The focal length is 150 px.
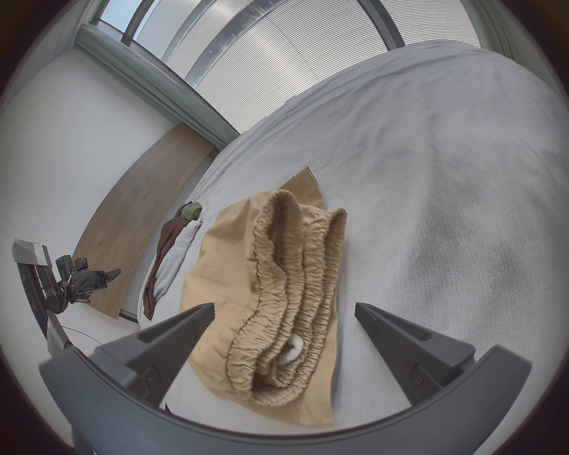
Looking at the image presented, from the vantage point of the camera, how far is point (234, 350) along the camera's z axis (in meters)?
0.078

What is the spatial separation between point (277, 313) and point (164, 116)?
172.9 centimetres

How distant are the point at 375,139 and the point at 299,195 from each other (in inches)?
4.79

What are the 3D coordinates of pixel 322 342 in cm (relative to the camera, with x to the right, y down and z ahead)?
(2.6, 7.6, 8.6)

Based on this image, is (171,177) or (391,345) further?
(171,177)

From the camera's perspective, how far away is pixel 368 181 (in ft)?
0.456

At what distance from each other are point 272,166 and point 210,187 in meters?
0.444

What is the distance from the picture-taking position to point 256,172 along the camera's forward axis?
13.95 inches

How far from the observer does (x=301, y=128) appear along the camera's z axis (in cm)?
33.6

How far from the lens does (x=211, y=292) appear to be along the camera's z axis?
5.71 inches

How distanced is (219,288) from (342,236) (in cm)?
13.2

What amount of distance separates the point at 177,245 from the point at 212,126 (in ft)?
3.722

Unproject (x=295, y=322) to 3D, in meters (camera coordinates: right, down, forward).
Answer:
(0.008, 0.064, 0.094)

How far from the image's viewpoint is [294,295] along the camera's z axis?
102 mm

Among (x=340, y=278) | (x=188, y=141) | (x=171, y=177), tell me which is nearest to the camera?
(x=340, y=278)

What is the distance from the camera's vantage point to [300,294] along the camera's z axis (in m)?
0.101

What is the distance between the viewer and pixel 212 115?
3.289ft

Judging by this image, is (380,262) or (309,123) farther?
(309,123)

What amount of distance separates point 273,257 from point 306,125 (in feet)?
1.163

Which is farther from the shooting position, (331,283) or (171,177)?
(171,177)

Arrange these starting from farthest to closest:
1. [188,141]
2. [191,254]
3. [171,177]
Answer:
[188,141], [171,177], [191,254]

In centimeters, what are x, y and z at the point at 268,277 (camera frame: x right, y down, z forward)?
(-1.1, 3.7, 11.2)

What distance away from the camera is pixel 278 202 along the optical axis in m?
0.109
